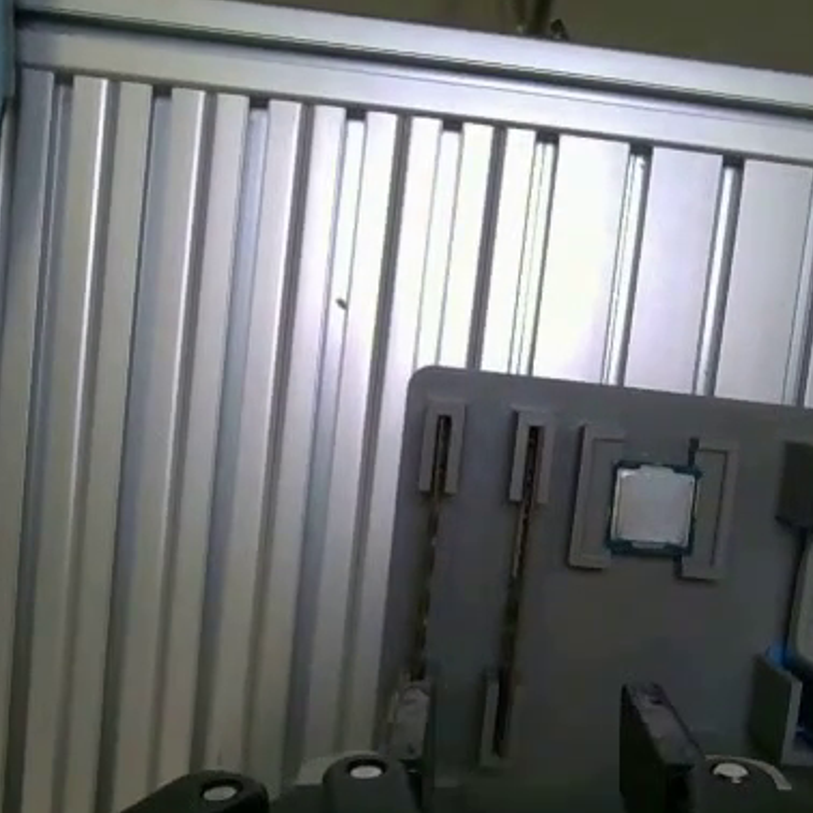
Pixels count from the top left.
Turn this picture upside down. Is the ram then on the right or left of the grey fixture?
right
If a strip of tape covers one side edge of the picture far enough to hide the ram but not the loose processor chip seen at (648, 504), which edge is it on: left or right?
left
